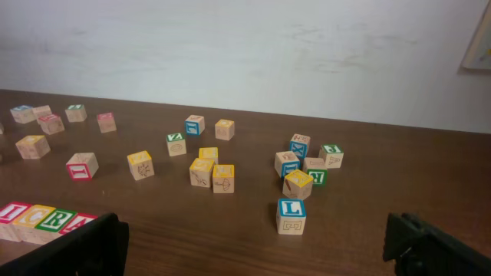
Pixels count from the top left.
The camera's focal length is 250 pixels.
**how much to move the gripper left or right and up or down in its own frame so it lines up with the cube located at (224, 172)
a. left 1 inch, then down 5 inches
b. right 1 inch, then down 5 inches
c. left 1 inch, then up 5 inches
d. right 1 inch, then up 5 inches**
a. left 1 inch, then down 5 inches

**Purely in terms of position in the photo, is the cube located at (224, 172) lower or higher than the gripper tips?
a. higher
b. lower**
a. higher

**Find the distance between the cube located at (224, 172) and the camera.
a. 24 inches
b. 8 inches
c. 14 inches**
c. 14 inches

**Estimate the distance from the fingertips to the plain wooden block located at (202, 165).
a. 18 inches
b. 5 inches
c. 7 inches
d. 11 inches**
d. 11 inches

